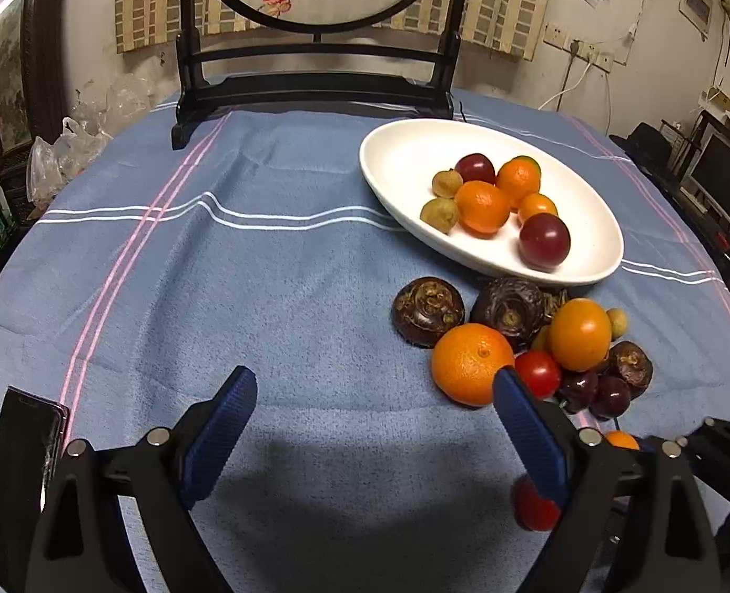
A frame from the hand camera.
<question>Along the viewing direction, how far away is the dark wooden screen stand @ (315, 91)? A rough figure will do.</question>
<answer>about 35 cm</answer>
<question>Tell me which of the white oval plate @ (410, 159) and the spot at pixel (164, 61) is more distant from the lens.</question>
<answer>the spot at pixel (164, 61)</answer>
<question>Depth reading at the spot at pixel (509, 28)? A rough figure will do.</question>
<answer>about 65 cm</answer>
